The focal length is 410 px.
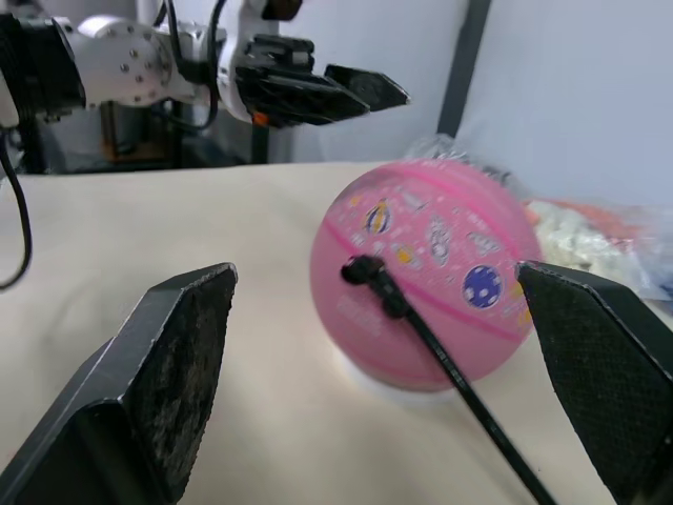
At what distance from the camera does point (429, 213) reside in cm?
26.6

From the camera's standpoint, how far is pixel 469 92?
3.351 feet

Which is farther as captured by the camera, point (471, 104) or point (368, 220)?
point (471, 104)

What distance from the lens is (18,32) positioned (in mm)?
248

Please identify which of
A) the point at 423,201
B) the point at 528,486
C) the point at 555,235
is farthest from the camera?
the point at 555,235

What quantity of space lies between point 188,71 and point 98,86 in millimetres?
63

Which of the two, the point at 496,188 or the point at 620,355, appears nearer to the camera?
the point at 620,355

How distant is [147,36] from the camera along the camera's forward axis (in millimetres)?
294

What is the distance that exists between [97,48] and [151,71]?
0.04 m

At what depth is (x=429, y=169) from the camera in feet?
0.95

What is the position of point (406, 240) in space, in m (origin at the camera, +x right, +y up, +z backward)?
(0.043, 0.005, -0.260)

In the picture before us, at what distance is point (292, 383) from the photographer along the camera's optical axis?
1.092 ft

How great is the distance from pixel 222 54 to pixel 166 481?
0.29 metres

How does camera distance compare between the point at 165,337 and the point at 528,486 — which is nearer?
the point at 165,337

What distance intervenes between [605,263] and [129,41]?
0.55 meters

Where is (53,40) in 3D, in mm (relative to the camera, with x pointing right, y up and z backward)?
(-182, 133, -259)

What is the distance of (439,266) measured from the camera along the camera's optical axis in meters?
0.25

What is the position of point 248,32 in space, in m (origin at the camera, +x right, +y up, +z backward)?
(-0.063, 0.153, -0.289)

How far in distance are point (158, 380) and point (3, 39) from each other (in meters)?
0.29

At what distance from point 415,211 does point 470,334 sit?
85 mm

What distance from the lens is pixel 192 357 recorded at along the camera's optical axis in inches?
2.89

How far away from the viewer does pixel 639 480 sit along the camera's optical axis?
0.06m

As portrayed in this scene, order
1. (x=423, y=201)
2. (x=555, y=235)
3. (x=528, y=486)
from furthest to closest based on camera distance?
(x=555, y=235) > (x=423, y=201) > (x=528, y=486)
